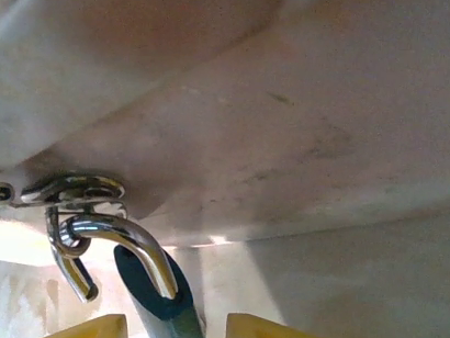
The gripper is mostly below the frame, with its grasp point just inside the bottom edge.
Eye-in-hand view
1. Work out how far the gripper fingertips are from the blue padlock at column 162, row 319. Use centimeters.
Approx. 0.5 cm
